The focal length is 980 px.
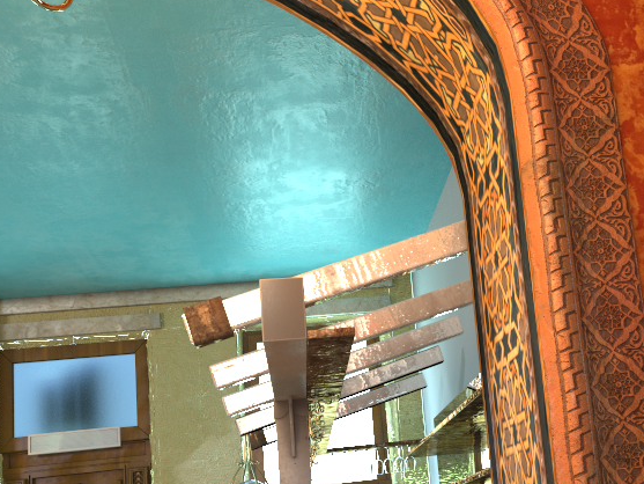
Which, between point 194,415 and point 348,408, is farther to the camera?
point 194,415

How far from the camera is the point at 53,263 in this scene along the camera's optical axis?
9967 mm

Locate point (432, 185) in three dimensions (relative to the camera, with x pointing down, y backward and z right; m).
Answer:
(-0.49, -8.58, 0.96)

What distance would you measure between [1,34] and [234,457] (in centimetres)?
597

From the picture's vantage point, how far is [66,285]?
35.2ft

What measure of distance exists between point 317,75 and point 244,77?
45 cm

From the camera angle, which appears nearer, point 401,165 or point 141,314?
point 401,165

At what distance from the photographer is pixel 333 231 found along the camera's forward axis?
9.61m

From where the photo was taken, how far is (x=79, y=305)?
36.2ft

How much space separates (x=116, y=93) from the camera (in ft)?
21.6

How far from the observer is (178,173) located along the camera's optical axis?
26.1 feet

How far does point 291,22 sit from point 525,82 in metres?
2.74

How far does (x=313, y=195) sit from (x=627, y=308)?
5591 mm

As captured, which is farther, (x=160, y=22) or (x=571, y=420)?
(x=160, y=22)

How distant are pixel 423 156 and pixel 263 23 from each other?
8.00ft

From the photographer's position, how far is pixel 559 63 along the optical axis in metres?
3.41

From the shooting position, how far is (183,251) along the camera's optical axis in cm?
991

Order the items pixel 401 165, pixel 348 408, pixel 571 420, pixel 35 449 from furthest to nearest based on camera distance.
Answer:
pixel 35 449, pixel 348 408, pixel 401 165, pixel 571 420

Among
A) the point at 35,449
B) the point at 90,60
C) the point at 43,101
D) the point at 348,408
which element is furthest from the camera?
the point at 35,449

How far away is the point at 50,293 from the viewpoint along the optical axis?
1098 centimetres

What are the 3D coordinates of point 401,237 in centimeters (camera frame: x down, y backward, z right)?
(-4, -998, 81)

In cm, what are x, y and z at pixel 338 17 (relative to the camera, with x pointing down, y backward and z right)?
(-99, -451, 7)

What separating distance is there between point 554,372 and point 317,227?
648cm
